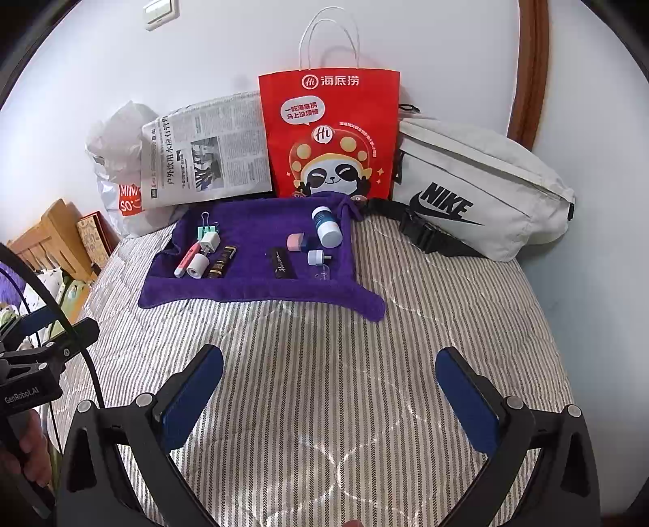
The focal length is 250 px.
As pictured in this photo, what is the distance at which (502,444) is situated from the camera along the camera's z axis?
0.04 meters

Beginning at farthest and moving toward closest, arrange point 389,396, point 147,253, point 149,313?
point 147,253
point 149,313
point 389,396

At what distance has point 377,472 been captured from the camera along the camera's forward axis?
192mm

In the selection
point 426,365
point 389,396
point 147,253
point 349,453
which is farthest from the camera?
point 147,253

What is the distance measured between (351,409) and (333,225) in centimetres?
26.9

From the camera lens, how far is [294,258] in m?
0.39

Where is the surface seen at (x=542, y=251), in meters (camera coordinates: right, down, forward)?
(0.480, -0.053, 0.408)

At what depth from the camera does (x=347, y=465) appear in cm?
19.9

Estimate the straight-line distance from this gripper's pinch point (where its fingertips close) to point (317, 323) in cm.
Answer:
19.0

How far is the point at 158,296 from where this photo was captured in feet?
1.10

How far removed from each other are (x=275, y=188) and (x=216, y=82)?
280mm

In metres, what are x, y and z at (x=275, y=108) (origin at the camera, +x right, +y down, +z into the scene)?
(-0.091, -0.277, 0.341)

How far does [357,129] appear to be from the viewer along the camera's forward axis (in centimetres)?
36.6

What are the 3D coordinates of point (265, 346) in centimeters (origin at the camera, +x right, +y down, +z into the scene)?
(-8.1, 8.9, 29.7)

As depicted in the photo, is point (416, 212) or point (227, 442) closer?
point (227, 442)

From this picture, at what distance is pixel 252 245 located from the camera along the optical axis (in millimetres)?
416

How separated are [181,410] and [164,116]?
525mm

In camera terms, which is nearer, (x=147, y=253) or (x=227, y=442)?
(x=227, y=442)

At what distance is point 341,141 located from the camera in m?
0.38

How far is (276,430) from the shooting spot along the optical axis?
0.23m

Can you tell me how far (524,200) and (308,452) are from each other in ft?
1.43

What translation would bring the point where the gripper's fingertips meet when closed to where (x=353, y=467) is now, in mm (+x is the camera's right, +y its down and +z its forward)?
(23, 158, 69)

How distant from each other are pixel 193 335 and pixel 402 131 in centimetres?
46.0

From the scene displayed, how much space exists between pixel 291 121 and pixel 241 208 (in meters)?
0.20

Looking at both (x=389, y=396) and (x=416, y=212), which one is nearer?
(x=389, y=396)

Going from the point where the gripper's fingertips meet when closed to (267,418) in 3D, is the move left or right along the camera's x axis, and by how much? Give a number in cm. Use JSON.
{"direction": "left", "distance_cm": 6.9}

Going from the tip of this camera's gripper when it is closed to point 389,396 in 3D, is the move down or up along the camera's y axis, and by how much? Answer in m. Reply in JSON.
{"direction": "down", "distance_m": 0.098}
